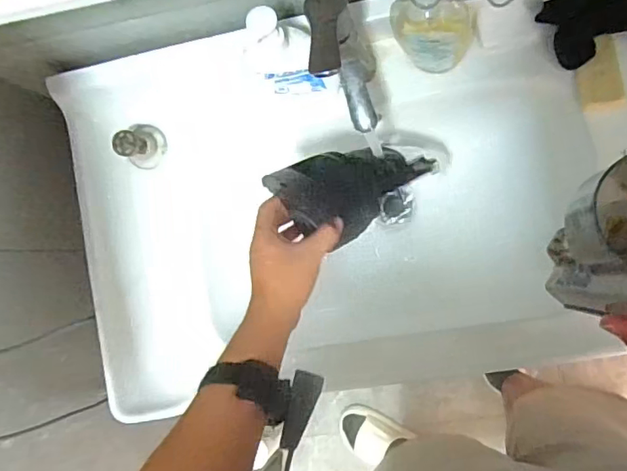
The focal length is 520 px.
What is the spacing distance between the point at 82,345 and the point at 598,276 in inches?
28.06

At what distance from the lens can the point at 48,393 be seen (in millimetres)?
770

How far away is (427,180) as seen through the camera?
776 mm

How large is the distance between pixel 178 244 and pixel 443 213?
0.39 meters

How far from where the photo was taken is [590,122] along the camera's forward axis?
62.5 centimetres

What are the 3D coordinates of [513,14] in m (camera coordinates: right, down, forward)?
(0.249, -0.275, 0.622)

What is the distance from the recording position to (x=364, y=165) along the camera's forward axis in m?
0.61

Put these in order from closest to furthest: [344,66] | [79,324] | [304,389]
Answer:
[304,389] → [344,66] → [79,324]

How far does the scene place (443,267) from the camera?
0.82m

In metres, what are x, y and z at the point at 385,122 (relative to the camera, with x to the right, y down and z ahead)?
(0.103, -0.159, 0.732)

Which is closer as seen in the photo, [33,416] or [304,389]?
[304,389]

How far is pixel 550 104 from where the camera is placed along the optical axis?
64.5 centimetres

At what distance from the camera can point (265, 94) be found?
790mm

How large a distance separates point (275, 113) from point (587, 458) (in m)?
0.61

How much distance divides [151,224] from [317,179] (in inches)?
11.43

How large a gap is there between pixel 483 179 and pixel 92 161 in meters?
0.55

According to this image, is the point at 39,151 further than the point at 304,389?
Yes

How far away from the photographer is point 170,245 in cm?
78.2

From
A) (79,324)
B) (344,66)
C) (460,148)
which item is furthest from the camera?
(79,324)

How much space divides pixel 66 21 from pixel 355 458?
4.007ft

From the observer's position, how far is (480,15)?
0.64m

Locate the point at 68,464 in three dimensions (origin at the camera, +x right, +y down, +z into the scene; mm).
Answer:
(-342, 325, 801)

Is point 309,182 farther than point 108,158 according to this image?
No
